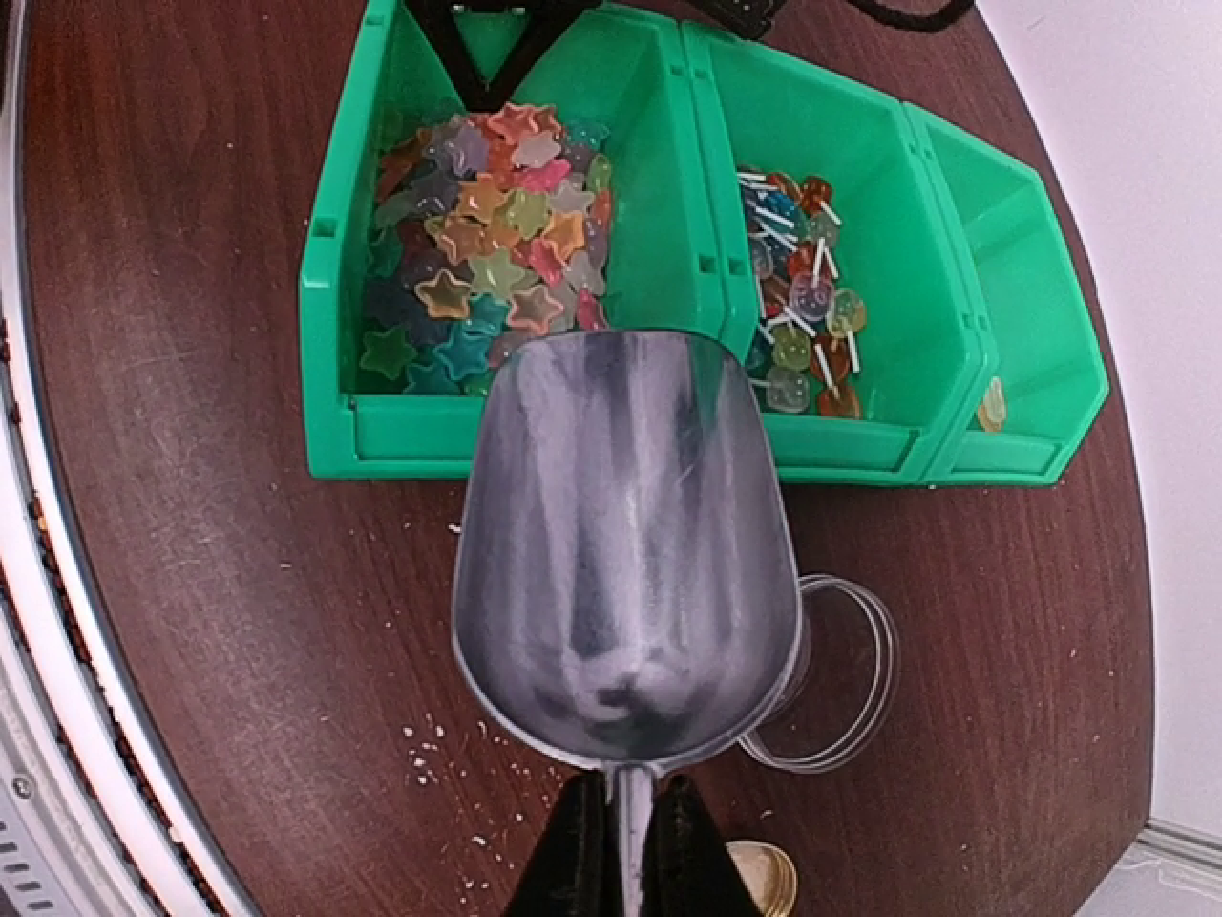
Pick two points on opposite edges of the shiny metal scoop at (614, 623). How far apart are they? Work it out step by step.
Actual span ≈ 5.5 cm
Opposite edges: (453, 623), (799, 623)
Span in the image = 799 - 453 = 346 px
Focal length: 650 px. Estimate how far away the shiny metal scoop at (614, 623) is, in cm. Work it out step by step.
Depth = focal length × actual span / span in the image = 650 × 5.5 / 346 = 10.3 cm
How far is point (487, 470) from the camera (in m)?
0.109
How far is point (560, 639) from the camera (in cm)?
9.3
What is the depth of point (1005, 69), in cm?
43.6
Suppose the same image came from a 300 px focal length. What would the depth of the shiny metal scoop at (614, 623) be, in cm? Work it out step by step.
Depth = focal length × actual span / span in the image = 300 × 5.5 / 346 = 4.8 cm
